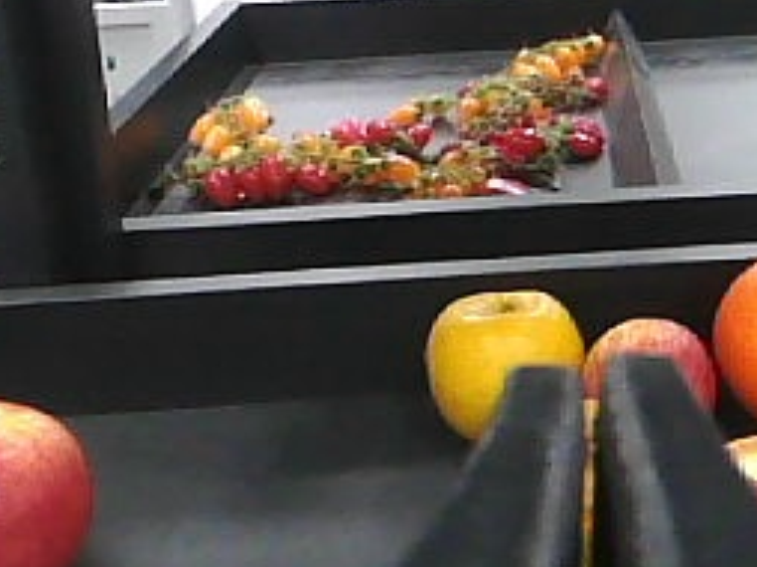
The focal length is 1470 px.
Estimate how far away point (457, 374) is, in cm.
72.8
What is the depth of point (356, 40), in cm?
154.8
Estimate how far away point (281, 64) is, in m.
1.54
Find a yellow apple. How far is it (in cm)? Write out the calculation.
Location: (490, 332)
Opposite edges: (433, 392), (560, 303)
Size in the image = √((560 − 433)² + (392 − 303)²) = 155 px
True size ≈ 7.7 cm
Depth = focal length × true size ÷ size in the image = 1470 × 7.7 ÷ 155 = 73.0 cm
